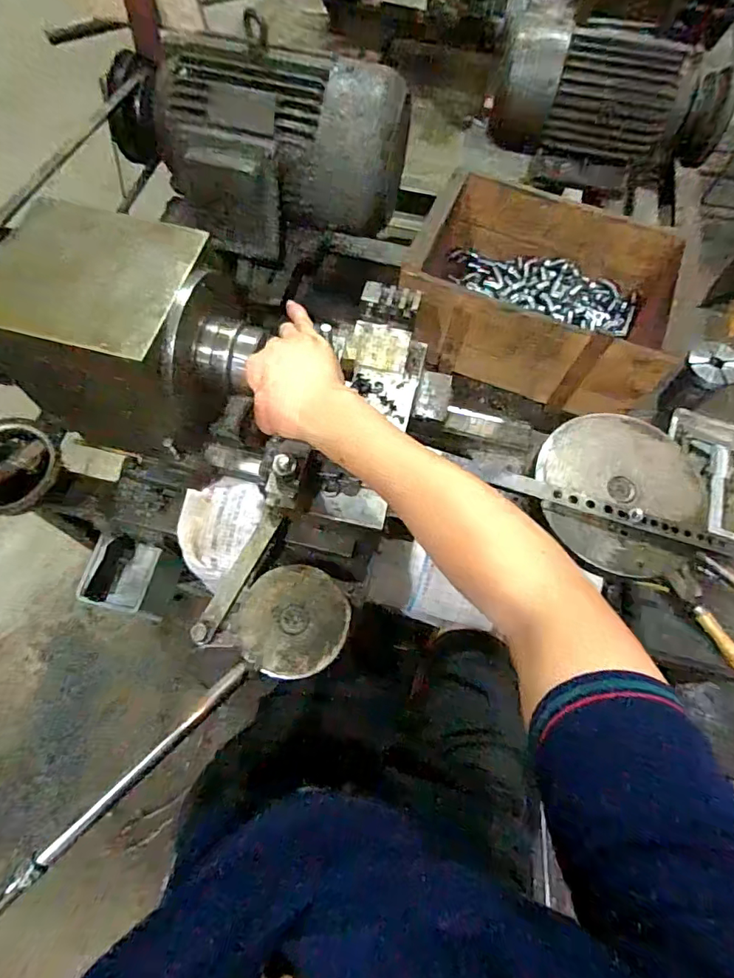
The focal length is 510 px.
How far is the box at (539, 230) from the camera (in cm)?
74.8
